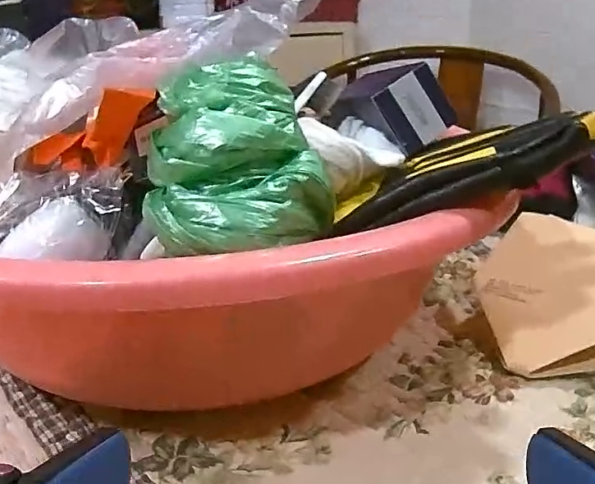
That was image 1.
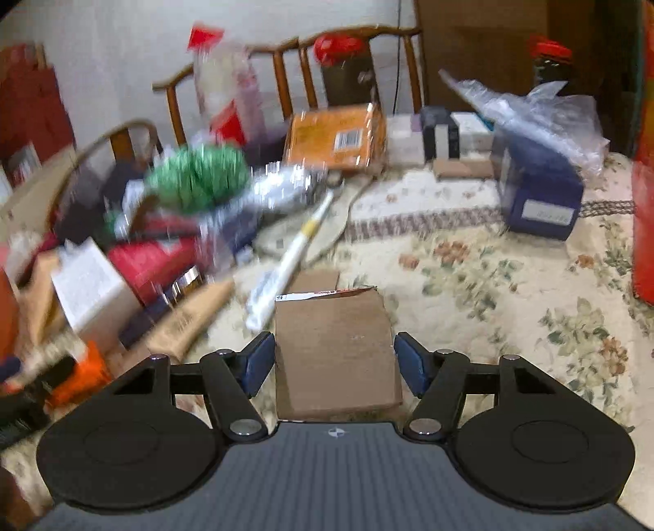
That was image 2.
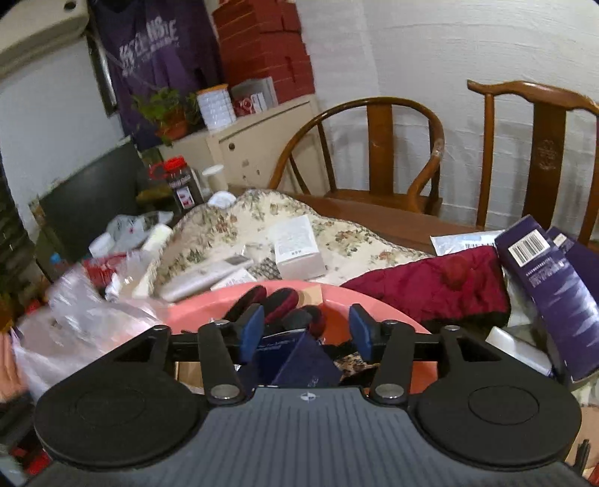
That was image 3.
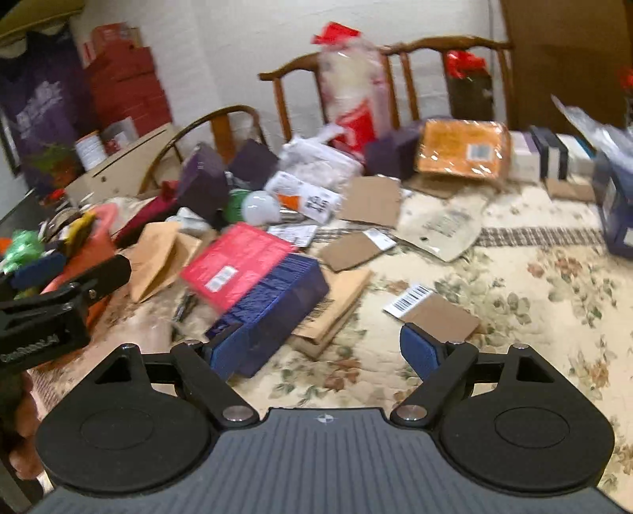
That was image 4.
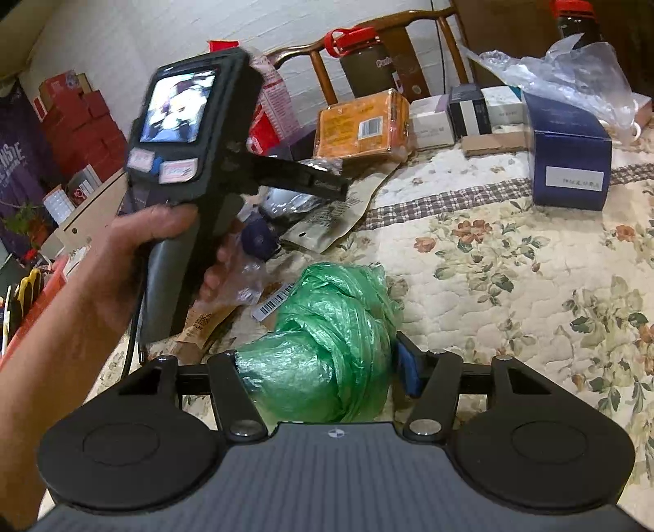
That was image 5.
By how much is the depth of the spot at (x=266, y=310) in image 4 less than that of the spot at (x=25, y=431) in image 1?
52 mm.
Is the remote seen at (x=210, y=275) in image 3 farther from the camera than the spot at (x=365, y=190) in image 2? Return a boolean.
True
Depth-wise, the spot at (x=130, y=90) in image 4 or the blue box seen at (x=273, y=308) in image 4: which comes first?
The blue box seen at (x=273, y=308) in image 4.
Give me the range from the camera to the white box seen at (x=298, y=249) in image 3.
401 mm.
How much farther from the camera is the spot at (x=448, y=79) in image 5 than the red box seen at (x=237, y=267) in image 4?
787 mm.
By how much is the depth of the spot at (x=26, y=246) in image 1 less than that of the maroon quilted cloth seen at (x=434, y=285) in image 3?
51 mm.
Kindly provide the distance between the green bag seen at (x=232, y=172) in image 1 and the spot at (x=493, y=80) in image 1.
1368 mm.
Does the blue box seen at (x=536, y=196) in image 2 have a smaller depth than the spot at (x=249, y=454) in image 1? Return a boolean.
True
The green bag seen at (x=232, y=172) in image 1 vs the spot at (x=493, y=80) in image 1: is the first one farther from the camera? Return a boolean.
False
